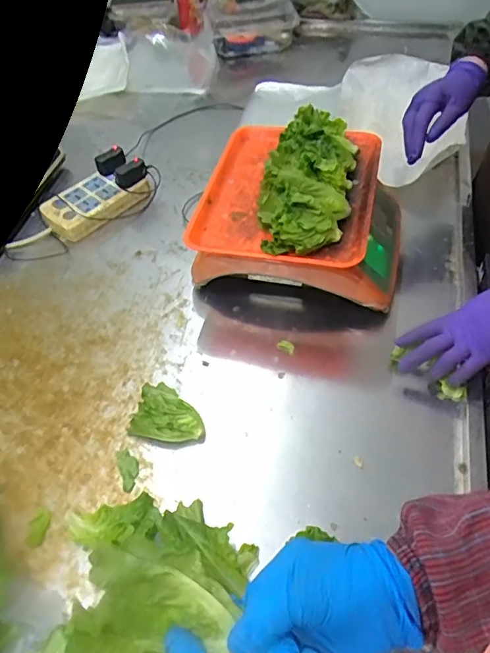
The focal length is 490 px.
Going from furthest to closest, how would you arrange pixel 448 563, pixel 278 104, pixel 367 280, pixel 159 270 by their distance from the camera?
1. pixel 278 104
2. pixel 159 270
3. pixel 367 280
4. pixel 448 563

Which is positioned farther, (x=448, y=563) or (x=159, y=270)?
(x=159, y=270)

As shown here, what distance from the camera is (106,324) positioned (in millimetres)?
714

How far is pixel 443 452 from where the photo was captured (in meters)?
0.566

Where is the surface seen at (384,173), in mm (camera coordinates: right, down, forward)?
(244, -268, 863)

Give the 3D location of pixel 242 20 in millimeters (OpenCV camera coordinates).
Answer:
(-5, -725, 1163)

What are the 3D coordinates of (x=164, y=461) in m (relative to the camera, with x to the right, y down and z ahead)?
(-0.095, 0.159, 0.580)

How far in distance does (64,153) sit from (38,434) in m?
0.610

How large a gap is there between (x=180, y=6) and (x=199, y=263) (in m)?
0.906

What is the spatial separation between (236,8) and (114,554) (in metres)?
1.215

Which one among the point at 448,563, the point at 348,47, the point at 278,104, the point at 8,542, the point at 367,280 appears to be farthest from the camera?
the point at 348,47

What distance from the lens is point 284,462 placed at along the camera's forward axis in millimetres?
567

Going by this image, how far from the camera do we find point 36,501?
0.558 m

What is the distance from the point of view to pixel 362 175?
2.280 ft

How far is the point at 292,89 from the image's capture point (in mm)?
1059

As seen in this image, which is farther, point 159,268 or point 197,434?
point 159,268

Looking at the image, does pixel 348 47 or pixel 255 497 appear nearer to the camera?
pixel 255 497

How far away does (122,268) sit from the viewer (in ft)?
2.577

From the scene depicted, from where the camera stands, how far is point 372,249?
683 mm

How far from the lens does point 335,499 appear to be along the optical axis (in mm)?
537

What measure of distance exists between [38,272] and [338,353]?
0.496m

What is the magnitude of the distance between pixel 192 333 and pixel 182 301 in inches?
2.56

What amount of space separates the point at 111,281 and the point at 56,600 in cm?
44.5
